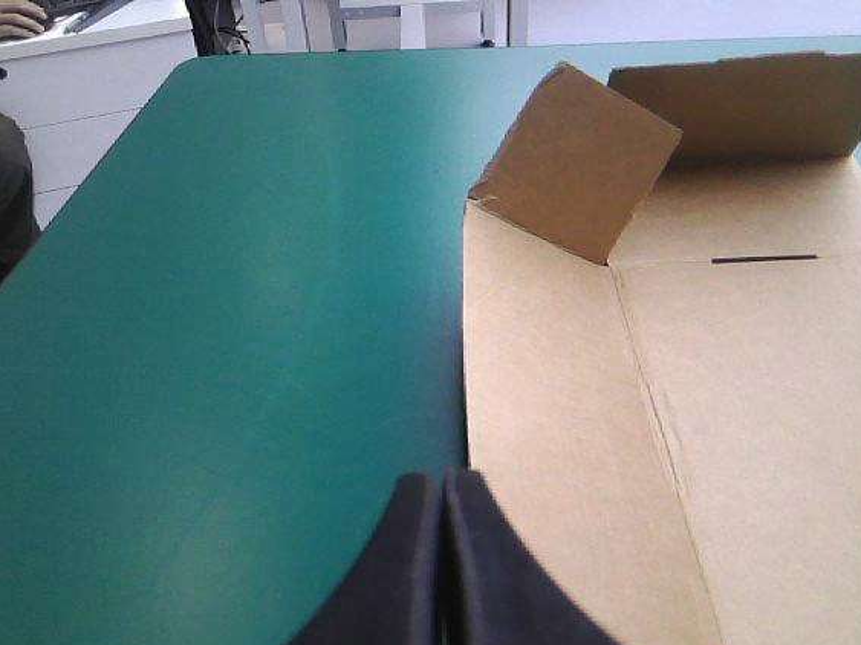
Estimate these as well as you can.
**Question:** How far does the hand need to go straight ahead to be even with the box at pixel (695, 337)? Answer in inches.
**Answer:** about 10.9 inches

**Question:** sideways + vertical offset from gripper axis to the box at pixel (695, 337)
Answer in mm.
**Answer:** right by 142 millimetres / down by 76 millimetres

